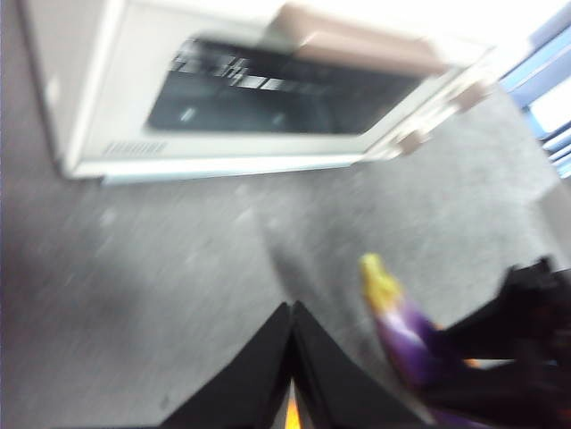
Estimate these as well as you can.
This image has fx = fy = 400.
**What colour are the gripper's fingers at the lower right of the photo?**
The gripper's fingers are black.

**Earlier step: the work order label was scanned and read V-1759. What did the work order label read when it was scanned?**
The work order label read V-1759.

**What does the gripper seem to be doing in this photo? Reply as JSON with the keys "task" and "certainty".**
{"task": "handling or reaching for a purple and yellow object on a grey surface", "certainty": "low"}

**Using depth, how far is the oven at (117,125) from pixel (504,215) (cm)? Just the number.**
61

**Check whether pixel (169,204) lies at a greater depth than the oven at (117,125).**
Yes.

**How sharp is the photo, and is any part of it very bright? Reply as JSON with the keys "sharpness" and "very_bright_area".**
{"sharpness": "blurry", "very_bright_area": "along the top"}

